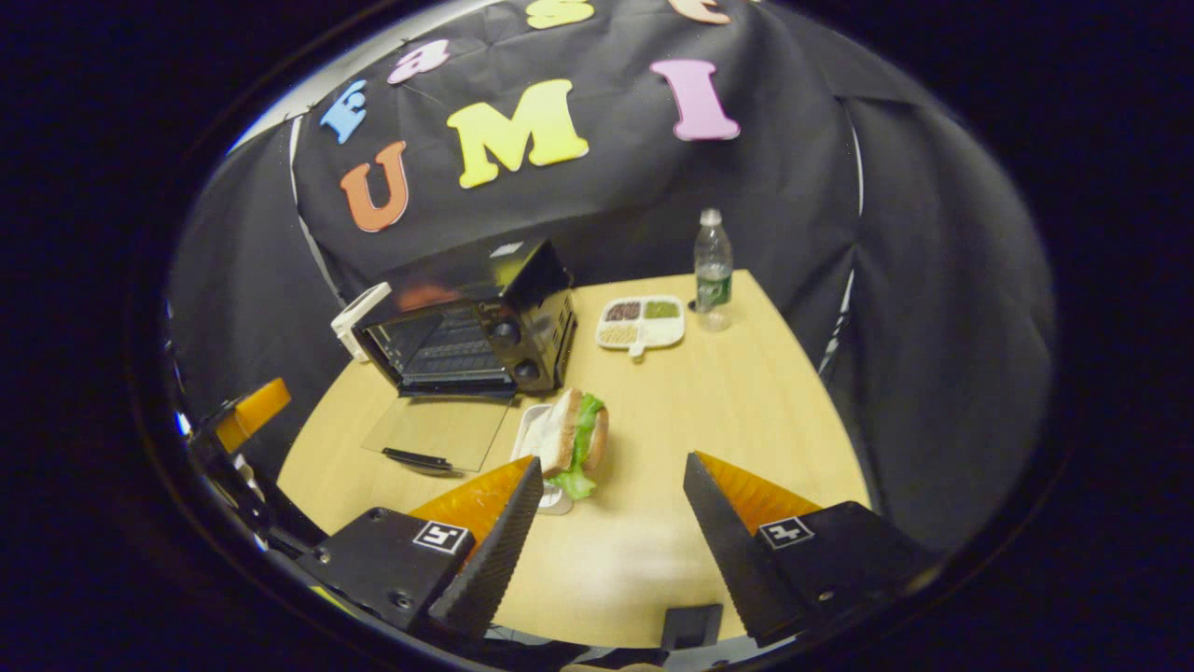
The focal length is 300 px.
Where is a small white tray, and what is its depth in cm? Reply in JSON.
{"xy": [657, 329], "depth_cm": 51.5}
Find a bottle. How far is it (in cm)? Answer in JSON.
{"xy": [711, 250], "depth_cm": 40.9}
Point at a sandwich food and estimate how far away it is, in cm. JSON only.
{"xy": [570, 430], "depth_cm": 25.4}
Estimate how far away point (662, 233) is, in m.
0.68
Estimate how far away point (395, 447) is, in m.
0.40
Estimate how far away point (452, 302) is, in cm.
34.9
